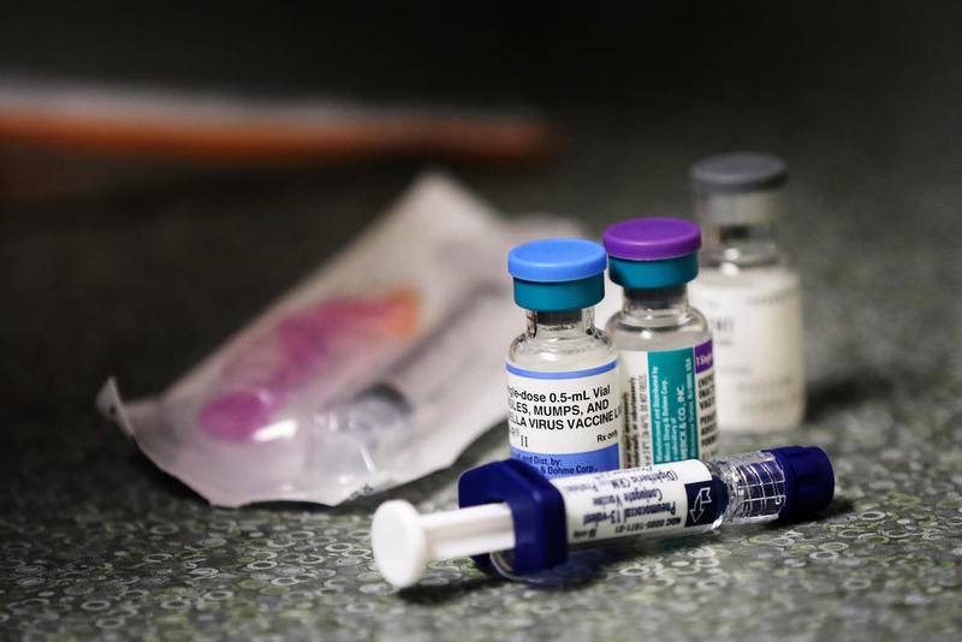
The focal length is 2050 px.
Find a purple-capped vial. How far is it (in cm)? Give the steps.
Position in the image: (661, 343)
Endpoints: (649, 218), (674, 461)
Size in the image = sqrt((674 - 649)^2 + (461 - 218)^2) = 244 px
Physical size ≈ 3.9 cm
Depth = focal length * physical size / size in the image = 2050 * 3.9 / 244 = 32.8 cm
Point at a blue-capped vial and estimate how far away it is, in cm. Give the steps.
Position in the image: (562, 363)
Endpoints: (554, 238), (569, 474)
Size in the image = sqrt((569 - 554)^2 + (474 - 238)^2) = 236 px
Physical size ≈ 3.6 cm
Depth = focal length * physical size / size in the image = 2050 * 3.6 / 236 = 31.3 cm
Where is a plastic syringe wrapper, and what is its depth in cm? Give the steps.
Position in the image: (350, 366)
Endpoints: (177, 477), (574, 225)
Size in the image = sqrt((574 - 177)^2 + (477 - 225)^2) = 470 px
Physical size ≈ 8.6 cm
Depth = focal length * physical size / size in the image = 2050 * 8.6 / 470 = 37.5 cm
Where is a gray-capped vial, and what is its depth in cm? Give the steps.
Position in the image: (749, 292)
Endpoints: (732, 155), (764, 429)
Size in the image = sqrt((764 - 732)^2 + (429 - 155)^2) = 276 px
Physical size ≈ 4.8 cm
Depth = focal length * physical size / size in the image = 2050 * 4.8 / 276 = 35.7 cm
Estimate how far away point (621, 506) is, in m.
0.300
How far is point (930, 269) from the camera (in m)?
0.435
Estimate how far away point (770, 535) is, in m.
0.315
